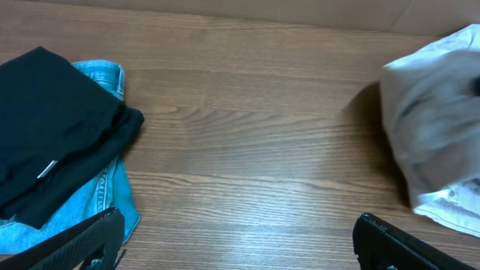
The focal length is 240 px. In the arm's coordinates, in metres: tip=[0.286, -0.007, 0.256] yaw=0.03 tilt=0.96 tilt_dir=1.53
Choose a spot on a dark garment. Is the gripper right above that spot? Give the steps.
Dark garment: at (69, 124)
Going straight down, the gripper lands at: (221, 255)
Gap right in the image ≈ -0.211 m
Gap up in the image ≈ 0.151 m
Image right, in the arm's axes = (cos(yaw), sin(yaw)) = (cos(0.03), sin(0.03)) = (1.000, 0.030)
Image up, in the arm's axes = (-sin(yaw), cos(yaw)) = (-0.030, 1.000)
Move = gap right * image right + gap up * image up = -0.211 * (1.000, 0.030) + 0.151 * (-0.030, 1.000) = (-0.216, 0.145) m
Target = tip + move = (0.286, -0.007) + (-0.216, 0.145) = (0.070, 0.138) m
Length of the move = sqrt((-0.216)^2 + 0.145^2) = 0.260 m
Lined up (within 0.02 m)? 0.260 >= 0.02, so no
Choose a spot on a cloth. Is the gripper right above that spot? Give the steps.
Cloth: at (436, 130)
Going straight down, the gripper lands at: (221, 255)
Gap right in the image ≈ 0.268 m
Gap up in the image ≈ 0.141 m
Image right, in the arm's axes = (cos(yaw), sin(yaw)) = (cos(0.03), sin(0.03)) = (1.000, 0.030)
Image up, in the arm's axes = (-sin(yaw), cos(yaw)) = (-0.030, 1.000)
Move = gap right * image right + gap up * image up = 0.268 * (1.000, 0.030) + 0.141 * (-0.030, 1.000) = (0.264, 0.149) m
Target = tip + move = (0.286, -0.007) + (0.264, 0.149) = (0.550, 0.142) m
Length of the move = sqrt(0.264^2 + 0.149^2) = 0.303 m
Lined up (within 0.02 m)? 0.303 >= 0.02, so no
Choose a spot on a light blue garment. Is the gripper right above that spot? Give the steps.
Light blue garment: at (106, 192)
Going straight down, the gripper lands at: (221, 255)
Gap right in the image ≈ -0.157 m
Gap up in the image ≈ 0.072 m
Image right, in the arm's axes = (cos(yaw), sin(yaw)) = (cos(0.03), sin(0.03)) = (1.000, 0.030)
Image up, in the arm's axes = (-sin(yaw), cos(yaw)) = (-0.030, 1.000)
Move = gap right * image right + gap up * image up = -0.157 * (1.000, 0.030) + 0.072 * (-0.030, 1.000) = (-0.159, 0.067) m
Target = tip + move = (0.286, -0.007) + (-0.159, 0.067) = (0.127, 0.060) m
Length of the move = sqrt((-0.159)^2 + 0.067^2) = 0.173 m
Lined up (within 0.02 m)? 0.173 >= 0.02, so no
